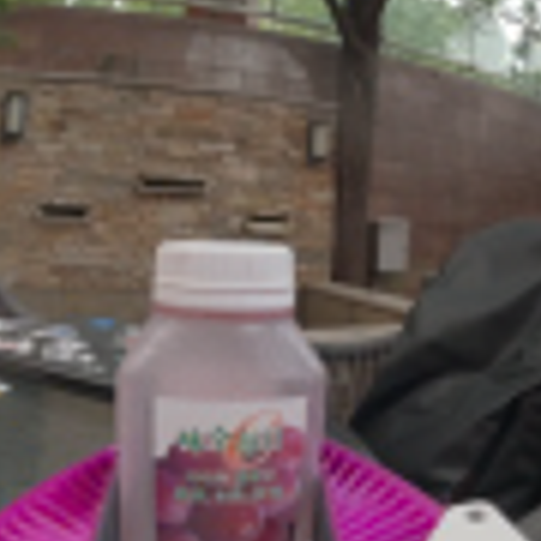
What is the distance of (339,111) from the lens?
3868 millimetres

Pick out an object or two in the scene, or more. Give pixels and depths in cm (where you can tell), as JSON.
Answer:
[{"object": "small clear bottle", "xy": [225, 459]}, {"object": "brick wall", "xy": [141, 171], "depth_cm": 331.5}, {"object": "dark bag", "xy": [501, 351], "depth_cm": 51.5}]

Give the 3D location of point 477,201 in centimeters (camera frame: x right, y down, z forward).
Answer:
(193.7, -61.1, 458.3)

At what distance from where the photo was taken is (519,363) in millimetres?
472

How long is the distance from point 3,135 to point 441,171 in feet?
11.40

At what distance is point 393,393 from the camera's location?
60.5cm

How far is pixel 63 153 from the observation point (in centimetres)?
307.2

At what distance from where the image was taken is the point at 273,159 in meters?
3.73

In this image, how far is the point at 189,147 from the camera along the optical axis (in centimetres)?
344.3

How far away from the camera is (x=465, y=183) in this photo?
4.49 metres

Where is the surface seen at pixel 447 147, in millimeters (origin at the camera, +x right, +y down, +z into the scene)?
(1580, -1054, 4355)

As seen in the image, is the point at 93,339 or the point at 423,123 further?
the point at 423,123

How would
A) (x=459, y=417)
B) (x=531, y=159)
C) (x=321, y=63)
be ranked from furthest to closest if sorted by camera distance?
1. (x=531, y=159)
2. (x=321, y=63)
3. (x=459, y=417)

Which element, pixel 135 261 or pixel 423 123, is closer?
pixel 135 261

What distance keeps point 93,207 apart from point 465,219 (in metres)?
3.21

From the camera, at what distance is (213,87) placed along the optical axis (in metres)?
3.48

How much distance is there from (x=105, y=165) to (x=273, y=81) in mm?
1390

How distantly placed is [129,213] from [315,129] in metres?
1.55
